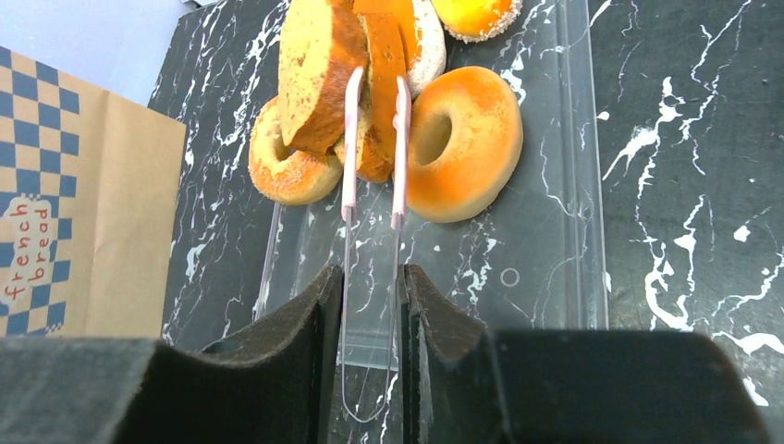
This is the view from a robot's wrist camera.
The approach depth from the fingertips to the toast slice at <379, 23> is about 17 cm.
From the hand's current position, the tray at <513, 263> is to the right.
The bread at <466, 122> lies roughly 12 cm from the fingertips.
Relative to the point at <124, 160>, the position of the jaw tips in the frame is lower.
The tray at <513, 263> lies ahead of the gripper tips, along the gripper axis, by 5 cm.
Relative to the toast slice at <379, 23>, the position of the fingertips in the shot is lower.
